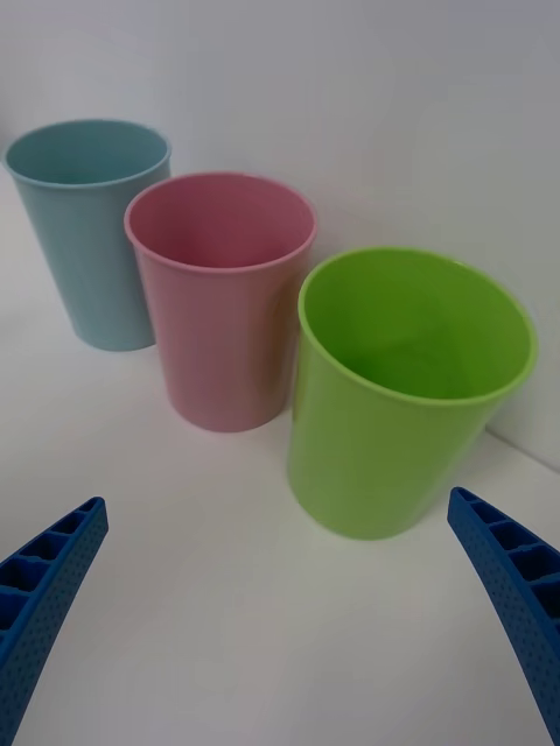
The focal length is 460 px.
Prompt: distance from camera to the blue bin located at [95, 233] in centimetres? A rough figure will do. Just the number.
Response: 46

Prompt: Measured side to side, is the green bin located at [397, 396] larger than 9 cm? True or false?
Response: True

Prompt: Roughly how long would you say the green bin located at [397, 396] is in centimetres? A rough figure will do. Just the number.
Response: 26

Prompt: Quick one: depth of the pink bin located at [222, 303] in centimetres? A rough figure will do. Just the number.
Response: 38

